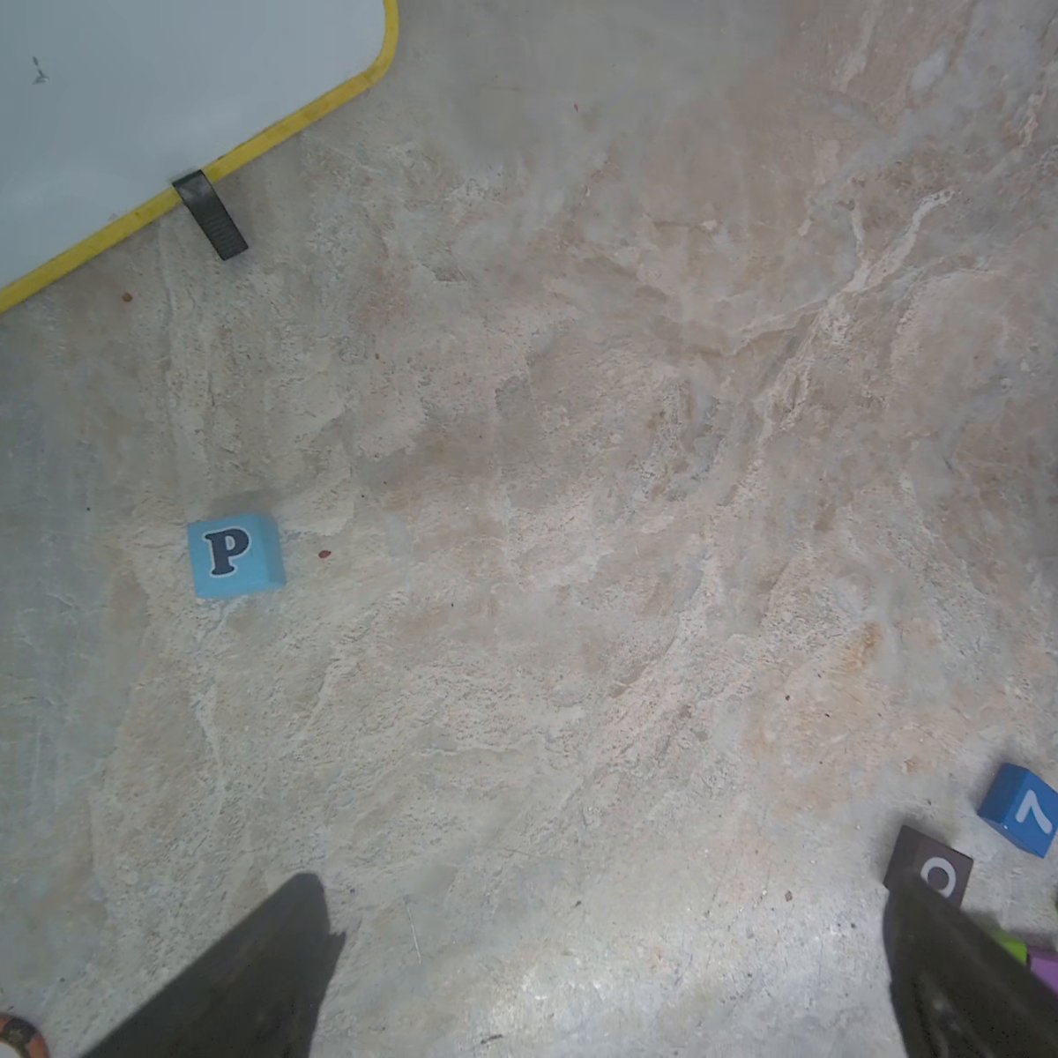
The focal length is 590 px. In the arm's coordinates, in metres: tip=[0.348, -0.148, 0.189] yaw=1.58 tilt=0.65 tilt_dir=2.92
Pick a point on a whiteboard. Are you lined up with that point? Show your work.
Whiteboard: pixel (18, 137)
Where the gripper would land if it went straight down: (544, 739)
Gap right in the picture ≈ -0.194 m
Gap up in the picture ≈ 0.209 m
Picture right, in the arm's axes = (cos(yaw), sin(yaw)) = (cos(1.58), sin(1.58)) = (-0.009, 1.000)
Picture up, in the arm's axes = (-sin(yaw), cos(yaw)) = (-1.000, -0.009)
Move = gap right * picture right + gap up * picture up = -0.194 * (-0.009, 1.000) + 0.209 * (-1.000, -0.009) = (-0.207, -0.196) m
Goal = tip + move = (0.348, -0.148) + (-0.207, -0.196) = (0.141, -0.344) m
Length of the move = sqrt((-0.207)^2 + (-0.196)^2) = 0.285 m
Lined up (within 0.02 m)? 0.285 >= 0.02, so no
